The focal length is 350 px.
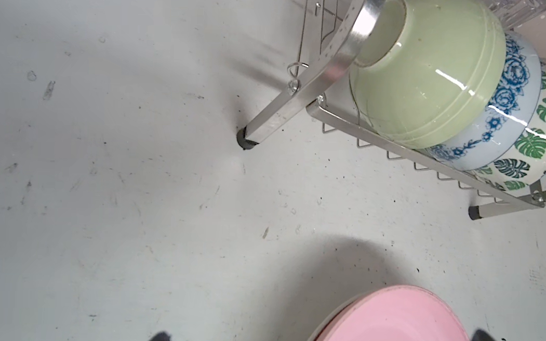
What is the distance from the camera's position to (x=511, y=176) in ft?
0.918

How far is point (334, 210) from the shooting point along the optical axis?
30.4 centimetres

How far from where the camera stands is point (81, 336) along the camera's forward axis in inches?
8.03

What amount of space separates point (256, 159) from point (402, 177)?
0.172 metres

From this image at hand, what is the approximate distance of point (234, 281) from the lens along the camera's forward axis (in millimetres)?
249

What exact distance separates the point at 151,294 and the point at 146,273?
12 millimetres

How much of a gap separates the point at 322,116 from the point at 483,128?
0.403 feet

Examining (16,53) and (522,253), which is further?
(522,253)

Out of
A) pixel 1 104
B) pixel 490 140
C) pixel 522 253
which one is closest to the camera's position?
pixel 1 104

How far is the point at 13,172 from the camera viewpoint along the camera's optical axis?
204mm

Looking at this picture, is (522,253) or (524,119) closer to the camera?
(524,119)

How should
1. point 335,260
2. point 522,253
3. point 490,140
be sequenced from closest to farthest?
point 490,140
point 335,260
point 522,253

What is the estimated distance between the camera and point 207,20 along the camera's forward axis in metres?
0.281

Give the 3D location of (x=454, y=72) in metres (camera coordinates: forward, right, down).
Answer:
(0.202, 0.113, -0.057)

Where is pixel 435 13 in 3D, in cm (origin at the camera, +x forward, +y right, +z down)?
(20.3, 10.3, -9.3)

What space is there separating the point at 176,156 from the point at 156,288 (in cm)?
7.8

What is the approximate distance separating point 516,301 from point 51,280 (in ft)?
1.588

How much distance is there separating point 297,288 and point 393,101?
148 millimetres

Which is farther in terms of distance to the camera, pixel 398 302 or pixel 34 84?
pixel 398 302

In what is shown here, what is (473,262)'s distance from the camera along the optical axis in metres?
0.390

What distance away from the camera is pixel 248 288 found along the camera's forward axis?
253 mm

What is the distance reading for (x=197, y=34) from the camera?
0.900 ft

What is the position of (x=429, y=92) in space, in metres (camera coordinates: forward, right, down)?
(0.209, 0.100, -0.047)
